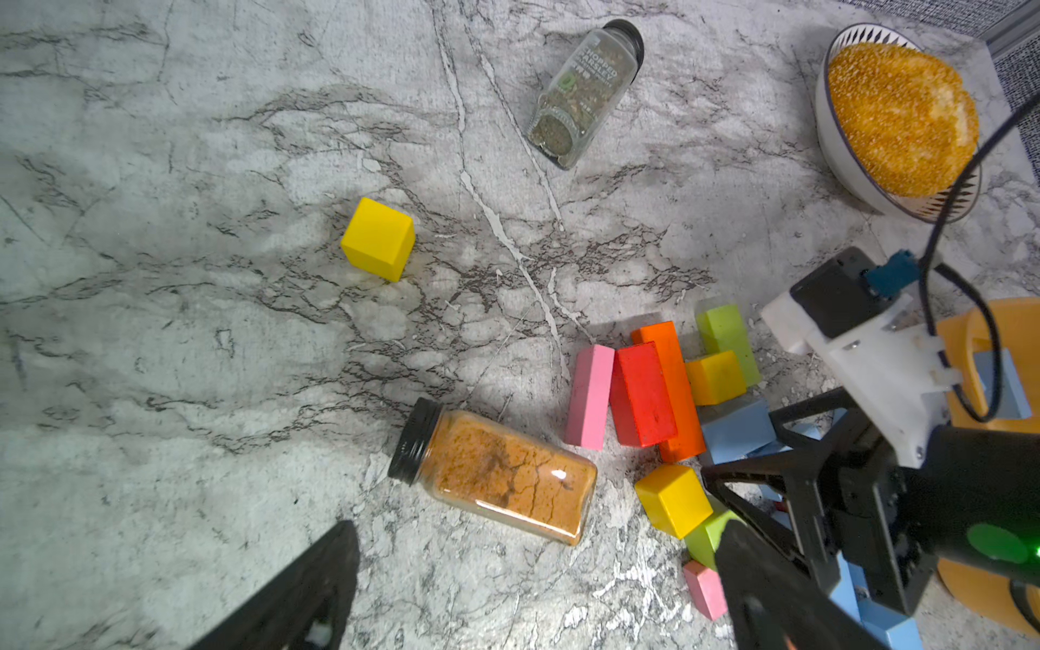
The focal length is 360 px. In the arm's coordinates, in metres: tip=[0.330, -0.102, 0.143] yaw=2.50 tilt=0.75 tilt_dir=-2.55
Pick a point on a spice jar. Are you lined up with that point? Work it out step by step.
Spice jar: pixel (500, 476)
Spot straight below the gripper: (478, 483)
Error right in the image ≈ 0.012 m
Error up in the image ≈ 0.003 m
Image right, in the arm's axes = (cos(yaw), sin(yaw)) = (cos(2.50), sin(2.50)) = (-0.801, 0.598)
Image up, in the arm's axes = (-sin(yaw), cos(yaw)) = (-0.598, -0.801)
Move = error right × image right + error up × image up = 0.012 × (-0.801, 0.598) + 0.003 × (-0.598, -0.801) = (-0.011, 0.005) m
New position = tip + move = (0.330, -0.102) + (-0.011, 0.005) = (0.319, -0.097) m
Length of the move = √((-0.011)² + 0.005²) = 0.012 m
Lined up (within 0.02 m)? 0.012 < 0.02, so yes
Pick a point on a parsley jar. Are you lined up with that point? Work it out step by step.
Parsley jar: pixel (586, 92)
Spot straight below the gripper: (478, 483)
Error right in the image ≈ 0.067 m
Error up in the image ≈ 0.228 m
Image right, in the arm's axes = (cos(yaw), sin(yaw)) = (cos(2.50), sin(2.50)) = (-0.801, 0.598)
Image up, in the arm's axes = (-sin(yaw), cos(yaw)) = (-0.598, -0.801)
Move = error right × image right + error up × image up = 0.067 × (-0.801, 0.598) + 0.228 × (-0.598, -0.801) = (-0.190, -0.143) m
New position = tip + move = (0.330, -0.102) + (-0.190, -0.143) = (0.140, -0.245) m
Length of the move = √((-0.190)² + (-0.143)²) = 0.238 m
Lined up (within 0.02 m)? 0.238 ≥ 0.02, so no
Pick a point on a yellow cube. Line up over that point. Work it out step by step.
Yellow cube: pixel (377, 238)
Spot straight below the gripper: (478, 483)
Error right in the image ≈ -0.056 m
Error up in the image ≈ 0.120 m
Image right, in the arm's axes = (cos(yaw), sin(yaw)) = (cos(2.50), sin(2.50)) = (-0.801, 0.598)
Image up, in the arm's axes = (-sin(yaw), cos(yaw)) = (-0.598, -0.801)
Move = error right × image right + error up × image up = -0.056 × (-0.801, 0.598) + 0.120 × (-0.598, -0.801) = (-0.027, -0.130) m
New position = tip + move = (0.330, -0.102) + (-0.027, -0.130) = (0.303, -0.232) m
Length of the move = √((-0.027)² + (-0.130)²) = 0.133 m
Lined up before moving (within 0.02 m)? 0.133 ≥ 0.02, so no
